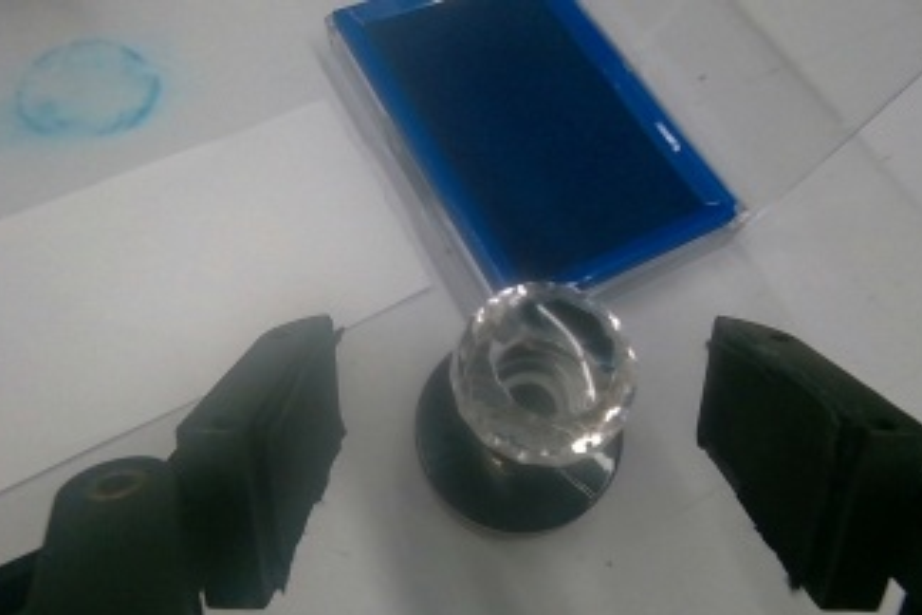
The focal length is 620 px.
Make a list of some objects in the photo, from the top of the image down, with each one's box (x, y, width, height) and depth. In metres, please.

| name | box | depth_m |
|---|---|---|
| blue ink pad | [330, 0, 410, 290] | 0.201 |
| blue ink pad | [14, 40, 148, 97] | 0.218 |
| clear crystal knob stamp | [415, 282, 222, 250] | 0.110 |

